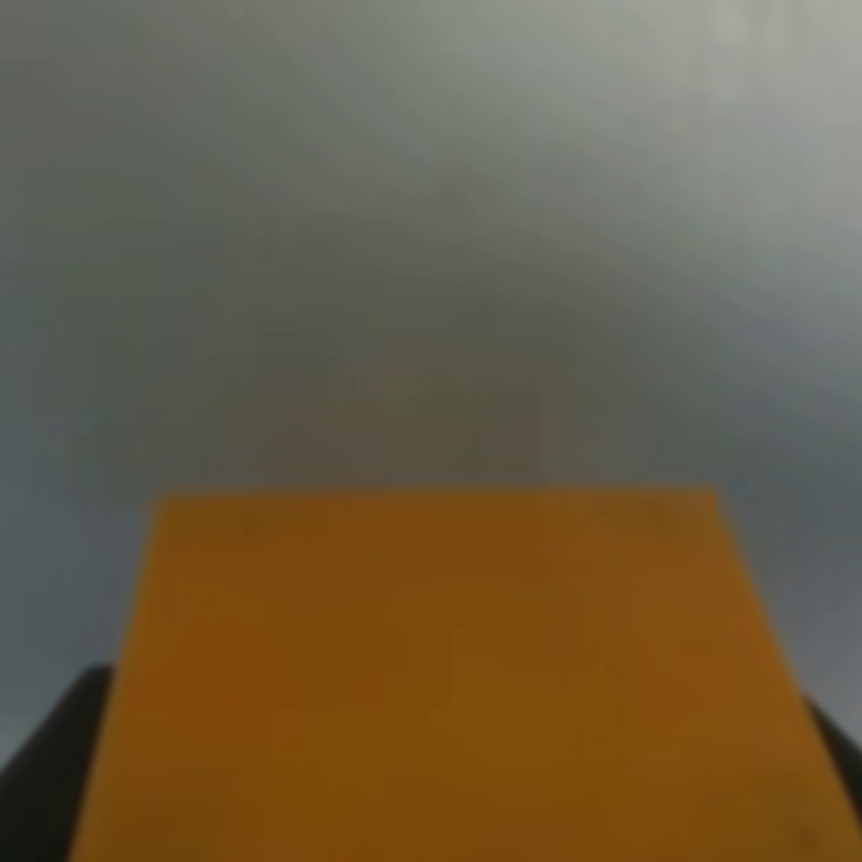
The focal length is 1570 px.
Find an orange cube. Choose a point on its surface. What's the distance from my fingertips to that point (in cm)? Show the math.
Where the fingertips would meet: at (441, 728), depth ≈ 12.4 cm
Orange cube: at (484, 723), depth ≈ 9.2 cm
Ahead = object depth − fingertip depth = 9.2 − 12.4 = -3.2 cm
Right of the fingertips ≈ 0.2 cm
Down from the fingertips ≈ -0.8 cm
Straight-line distance = √(ahead² + right² + down²) = √((-3.2)² + 0.2² + (-0.8)²) = 3.3 cm
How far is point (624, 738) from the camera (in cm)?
9.2
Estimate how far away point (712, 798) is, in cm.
8.8
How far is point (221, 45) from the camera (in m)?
0.124
